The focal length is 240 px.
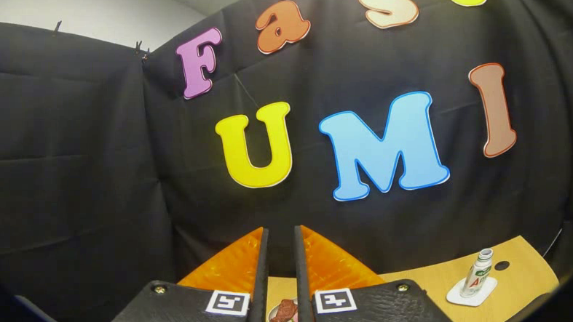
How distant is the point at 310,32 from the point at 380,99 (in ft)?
1.124

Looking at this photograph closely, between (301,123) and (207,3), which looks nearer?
(301,123)

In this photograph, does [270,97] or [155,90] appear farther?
[155,90]

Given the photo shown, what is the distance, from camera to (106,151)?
0.840m

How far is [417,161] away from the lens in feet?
1.986

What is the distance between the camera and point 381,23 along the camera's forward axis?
1.814 feet

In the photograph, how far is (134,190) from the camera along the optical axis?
0.939 meters

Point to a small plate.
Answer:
(285, 314)

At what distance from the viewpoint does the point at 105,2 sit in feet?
3.277

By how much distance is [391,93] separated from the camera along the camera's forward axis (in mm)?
596

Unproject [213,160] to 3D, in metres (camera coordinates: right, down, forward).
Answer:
(-0.281, 0.001, 0.895)

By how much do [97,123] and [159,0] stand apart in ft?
5.452

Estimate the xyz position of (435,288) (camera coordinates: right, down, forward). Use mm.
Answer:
(460, 477, 531)

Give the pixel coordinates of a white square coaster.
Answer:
(485, 291)

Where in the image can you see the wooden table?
(518, 275)

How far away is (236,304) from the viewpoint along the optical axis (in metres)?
0.068

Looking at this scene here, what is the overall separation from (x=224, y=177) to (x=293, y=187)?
278 millimetres

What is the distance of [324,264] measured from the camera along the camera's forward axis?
104mm

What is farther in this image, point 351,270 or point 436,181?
point 436,181

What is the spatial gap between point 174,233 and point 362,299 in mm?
1230
